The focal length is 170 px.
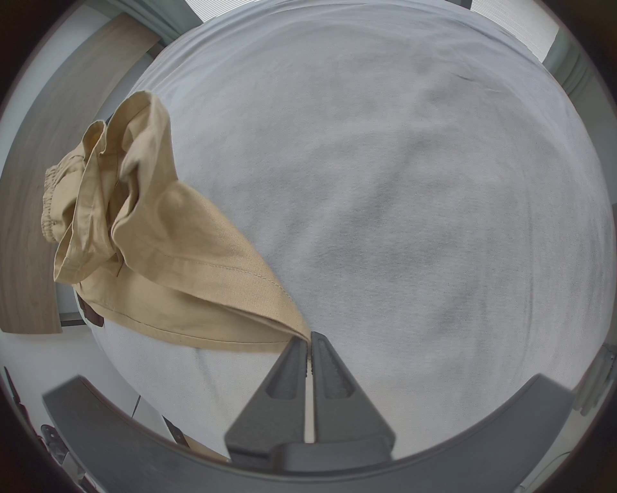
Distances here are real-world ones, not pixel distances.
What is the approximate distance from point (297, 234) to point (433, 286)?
0.087 m

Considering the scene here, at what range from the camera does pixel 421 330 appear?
80 millimetres

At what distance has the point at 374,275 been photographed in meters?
0.089

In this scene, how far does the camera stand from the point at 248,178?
114mm

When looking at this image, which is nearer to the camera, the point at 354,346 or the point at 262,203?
the point at 354,346

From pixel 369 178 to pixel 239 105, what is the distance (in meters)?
0.146

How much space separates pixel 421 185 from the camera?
3.39 inches

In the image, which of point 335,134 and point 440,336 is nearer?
point 440,336

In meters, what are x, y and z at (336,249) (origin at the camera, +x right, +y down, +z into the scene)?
(0.017, 0.002, 0.095)

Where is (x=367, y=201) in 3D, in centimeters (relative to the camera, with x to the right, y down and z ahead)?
(3.5, -2.7, 9.3)

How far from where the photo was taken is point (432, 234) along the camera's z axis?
83 mm

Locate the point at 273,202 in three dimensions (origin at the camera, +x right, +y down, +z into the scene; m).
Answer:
(-0.023, -0.029, 0.107)

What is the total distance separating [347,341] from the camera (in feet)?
0.291

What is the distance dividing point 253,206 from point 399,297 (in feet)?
0.355

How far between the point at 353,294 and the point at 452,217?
0.249 ft

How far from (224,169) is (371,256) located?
5.03 inches

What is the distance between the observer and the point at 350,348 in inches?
3.46

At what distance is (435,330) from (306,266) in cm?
8.9

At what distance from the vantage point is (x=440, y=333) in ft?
0.252

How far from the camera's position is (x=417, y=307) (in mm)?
82

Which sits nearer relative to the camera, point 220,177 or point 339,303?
point 339,303
